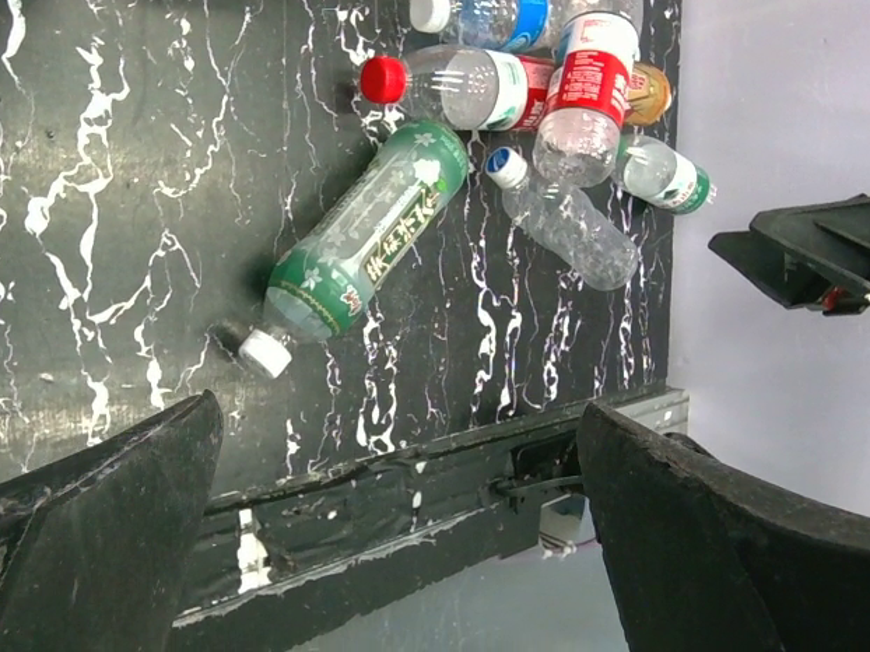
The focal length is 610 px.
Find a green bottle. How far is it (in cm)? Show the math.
Position in the image: (329, 274)
Edge pixels: (320, 223), (384, 276)
Size in the image = sqrt((384 - 320)^2 + (276 - 223)^2) = 83 px
Actual size ≈ 5.6 cm
Distance from the camera = focal length * actual size / size in the image = 610 * 5.6 / 83 = 41.2 cm
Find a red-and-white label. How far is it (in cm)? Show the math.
Position in the image: (600, 37)
Edge pixels: (563, 59), (629, 72)
Size in the image = sqrt((629 - 563)^2 + (72 - 59)^2) = 67 px
Actual size ≈ 5.2 cm
Distance from the camera = focal length * actual size / size in the image = 610 * 5.2 / 67 = 47.3 cm
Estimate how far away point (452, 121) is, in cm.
47.1
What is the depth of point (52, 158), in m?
0.33
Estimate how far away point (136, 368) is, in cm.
36.8
